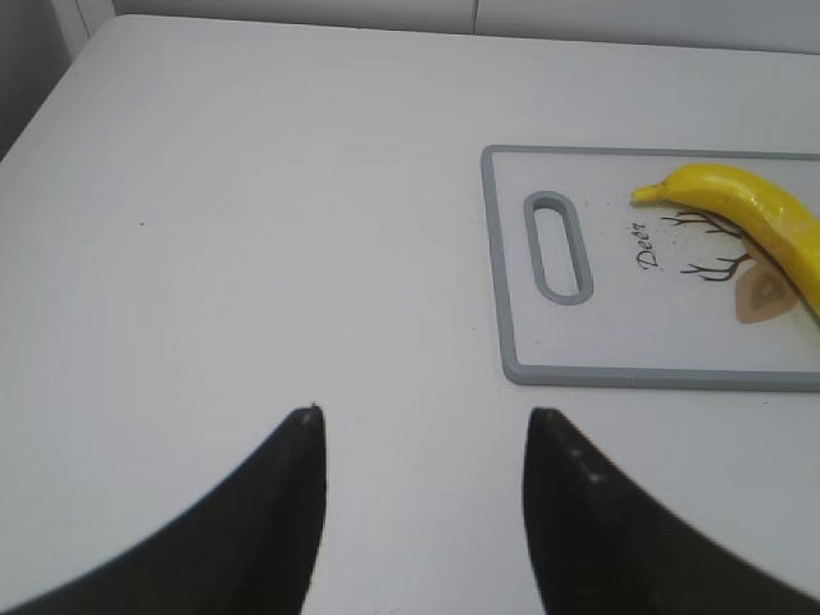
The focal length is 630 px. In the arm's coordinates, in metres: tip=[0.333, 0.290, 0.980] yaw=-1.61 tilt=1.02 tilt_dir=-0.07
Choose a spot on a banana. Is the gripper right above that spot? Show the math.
Banana: pixel (759, 205)
Going straight down, the gripper lands: below the image
Gap right in the image ≈ 0.252 m
Gap up in the image ≈ 0.280 m
Image right, in the arm's axes = (cos(yaw), sin(yaw)) = (cos(-1.61), sin(-1.61)) = (-0.039, -0.999)
Image up, in the arm's axes = (-sin(yaw), cos(yaw)) = (0.999, -0.039)
Move = gap right · image right + gap up · image up = 0.252 · (-0.039, -0.999) + 0.280 · (0.999, -0.039) = (0.270, -0.263) m
Goal = tip + move = (0.333, 0.290) + (0.270, -0.263) = (0.603, 0.027) m
Distance to move = √(0.270² + (-0.263)²) = 0.377 m
Lined up (within 0.02 m)? 0.377 ≥ 0.02, so no
